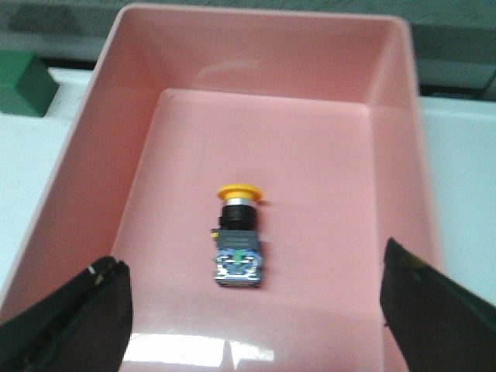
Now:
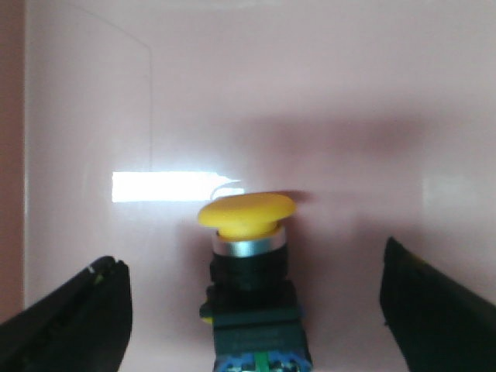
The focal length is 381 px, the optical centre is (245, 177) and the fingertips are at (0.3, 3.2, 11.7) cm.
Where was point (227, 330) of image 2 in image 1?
[224, 236]
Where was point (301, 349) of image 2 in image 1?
[258, 251]
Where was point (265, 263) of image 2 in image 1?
[245, 210]
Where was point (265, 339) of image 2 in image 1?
[241, 242]
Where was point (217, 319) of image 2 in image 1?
[220, 232]
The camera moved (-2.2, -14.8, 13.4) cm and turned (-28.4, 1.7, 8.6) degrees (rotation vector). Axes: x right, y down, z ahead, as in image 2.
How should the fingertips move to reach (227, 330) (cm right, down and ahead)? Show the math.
Match in image 1: (224, 236)
Lens distortion: small
Corrected for the turn = (224, 236) rotated by (28.4, -1.7, -8.6) degrees = (206, 46)
Shift in y = 46 - 330 = -284 px
Pixels from centre = 46 - 177 = -131 px
Depth = (focal length × move down - pixels from centre × move ahead) / shift = (381 × (-14.8) - (-131) × 13.4) / (-284) = (-5638.8 - (-1755.4)) / (-284) = -3883.4 / (-284) = 13.7 cm
Right of the camera = (x - centre x) × depth / focal length = (227 - 245) × 13.7 / 381 = -0.6 cm
Down from the camera = (y - centre y) × depth / focal length = (330 - 177) × 13.7 / 381 = 5.5 cm
From the fingertips = (right, down, depth) - fingertips = (-0.6, 5.5, 13.7) - (0.3, 3.2, 11.7) = (-0.9, 2.3, 2.0) cm
Between the fingers? no
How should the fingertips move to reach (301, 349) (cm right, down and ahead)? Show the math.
Match in image 1: (258, 251)
Lens distortion: small
Corrected for the turn = (258, 251) rotated by (28.4, -1.7, -8.6) degrees = (243, 56)
Shift in y = 56 - 349 = -293 px
Pixels from centre = 56 - 177 = -121 px
Depth = (focal length × move down - pixels from centre × move ahead) / shift = (381 × (-14.8) - (-121) × 13.4) / (-293) = (-5638.8 - (-1621.4)) / (-293) = -4017.4 / (-293) = 13.7 cm
Right of the camera = (x - centre x) × depth / focal length = (301 - 245) × 13.7 / 381 = 2.0 cm
Down from the camera = (y - centre y) × depth / focal length = (349 - 177) × 13.7 / 381 = 6.2 cm
From the fingertips = (right, down, depth) - fingertips = (2.0, 6.2, 13.7) - (0.3, 3.2, 11.7) = (1.7, 3.0, 2.0) cm
Between the fingers? no
